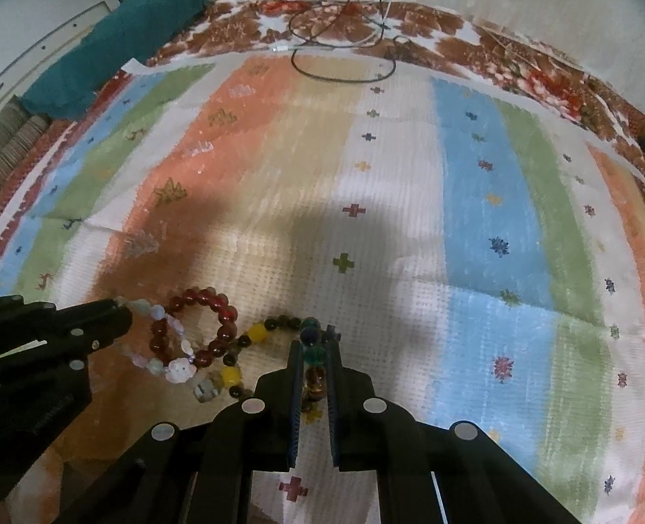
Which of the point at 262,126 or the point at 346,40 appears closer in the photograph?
the point at 262,126

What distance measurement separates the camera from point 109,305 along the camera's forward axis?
13.6 centimetres

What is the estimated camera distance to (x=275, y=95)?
0.355 m

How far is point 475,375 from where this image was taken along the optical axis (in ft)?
0.601

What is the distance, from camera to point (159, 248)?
0.240 metres

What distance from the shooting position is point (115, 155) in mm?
317

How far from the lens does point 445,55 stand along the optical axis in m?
0.448

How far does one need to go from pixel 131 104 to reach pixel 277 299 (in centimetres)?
48.1

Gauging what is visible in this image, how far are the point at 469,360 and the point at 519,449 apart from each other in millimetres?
91

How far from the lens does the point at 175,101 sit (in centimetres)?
37.1

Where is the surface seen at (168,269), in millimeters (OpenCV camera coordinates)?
(-135, 5, 231)

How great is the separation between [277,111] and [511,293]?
332mm

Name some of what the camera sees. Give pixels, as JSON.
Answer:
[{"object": "multicoloured bead bracelet", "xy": [313, 350]}]

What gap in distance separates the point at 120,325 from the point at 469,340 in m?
0.235

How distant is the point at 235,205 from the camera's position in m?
0.262

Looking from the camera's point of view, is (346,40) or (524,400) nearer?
(524,400)

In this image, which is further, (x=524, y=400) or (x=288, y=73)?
(x=288, y=73)

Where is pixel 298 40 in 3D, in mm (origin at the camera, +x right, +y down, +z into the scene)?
(-46, -451, 463)
